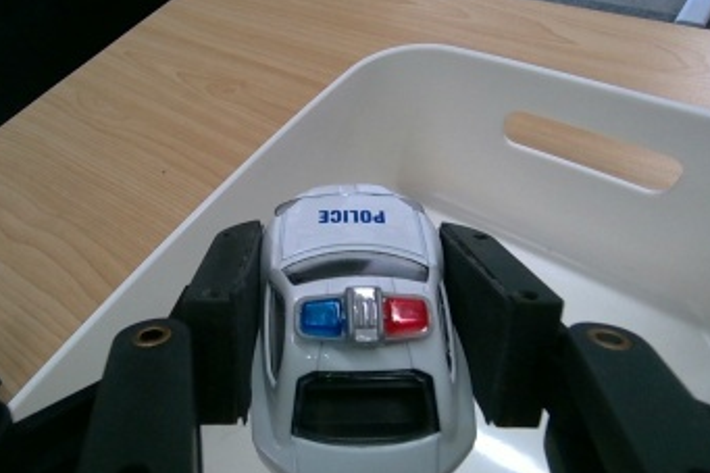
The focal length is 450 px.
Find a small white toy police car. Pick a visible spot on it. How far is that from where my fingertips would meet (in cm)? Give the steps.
Where the fingertips would meet: at (347, 259), depth ≈ 11.2 cm
Small white toy police car: at (363, 407), depth ≈ 7.7 cm
Ahead = object depth - fingertip depth = 7.7 - 11.2 = -3.5 cm
Right of the fingertips ≈ 0.0 cm
Down from the fingertips ≈ 2.3 cm
Straight-line distance = √(ahead² + right² + down²) = √((-3.5)² + 0.0² + 2.3²) = 4.2 cm
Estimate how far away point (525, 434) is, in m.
0.192
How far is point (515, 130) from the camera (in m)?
0.289
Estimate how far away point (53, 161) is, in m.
0.348
